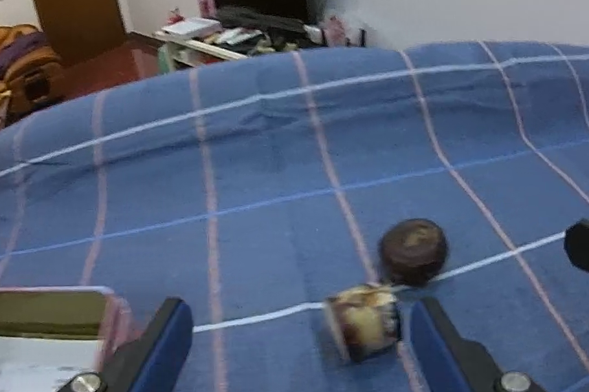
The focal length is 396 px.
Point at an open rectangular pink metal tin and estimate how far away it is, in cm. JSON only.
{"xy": [7, 305], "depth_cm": 17.7}
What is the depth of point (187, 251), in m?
0.244
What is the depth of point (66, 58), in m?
3.429
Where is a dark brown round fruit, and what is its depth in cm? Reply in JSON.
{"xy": [413, 252], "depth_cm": 20.2}
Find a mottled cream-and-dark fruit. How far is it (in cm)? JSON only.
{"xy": [366, 328], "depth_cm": 16.2}
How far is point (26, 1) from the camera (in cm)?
283.2
